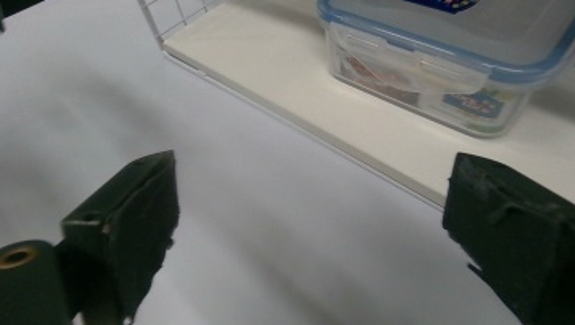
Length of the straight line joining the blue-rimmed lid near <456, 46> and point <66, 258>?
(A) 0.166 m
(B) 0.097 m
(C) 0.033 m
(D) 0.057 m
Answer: A
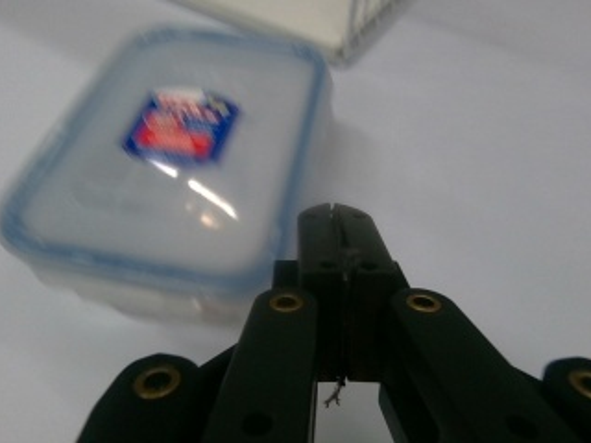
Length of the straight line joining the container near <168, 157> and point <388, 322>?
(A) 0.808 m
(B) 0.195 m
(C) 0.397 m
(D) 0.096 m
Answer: D
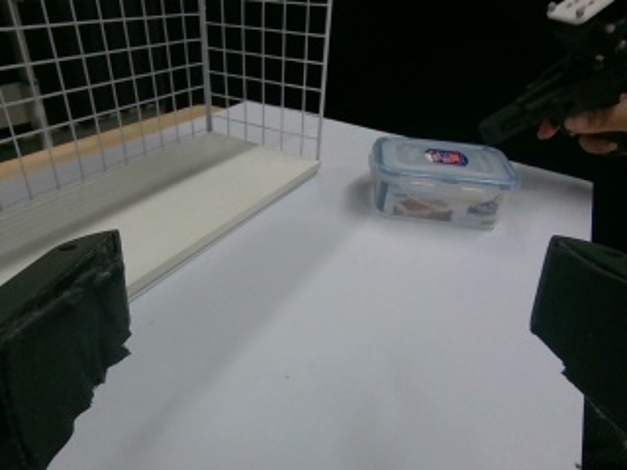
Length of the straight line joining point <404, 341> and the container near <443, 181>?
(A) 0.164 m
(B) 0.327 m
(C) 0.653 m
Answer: A
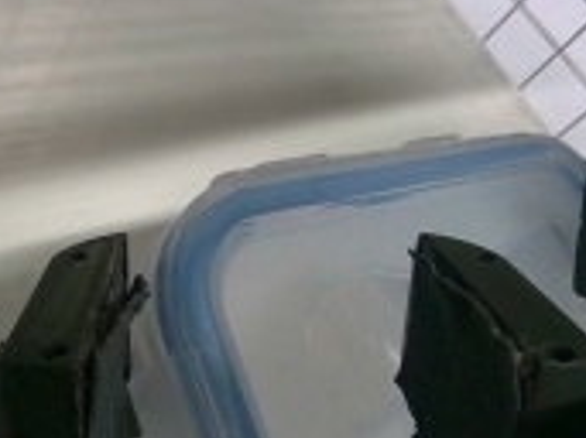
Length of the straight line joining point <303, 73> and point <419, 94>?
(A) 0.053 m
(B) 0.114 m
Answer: A
